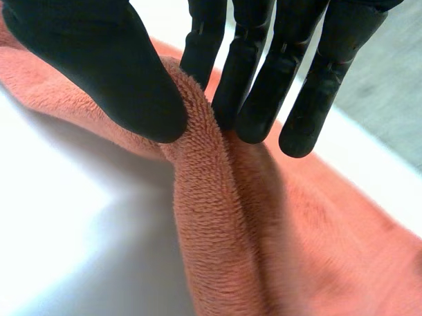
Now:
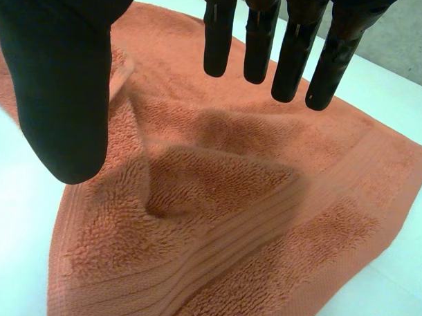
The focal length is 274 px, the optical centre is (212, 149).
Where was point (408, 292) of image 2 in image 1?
out of view
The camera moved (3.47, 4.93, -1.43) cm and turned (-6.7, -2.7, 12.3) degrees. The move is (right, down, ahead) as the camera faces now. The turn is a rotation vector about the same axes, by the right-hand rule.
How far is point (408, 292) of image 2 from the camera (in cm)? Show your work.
In image 1: out of view, so can't triangulate
Depth by eye ≈ 17.9 cm
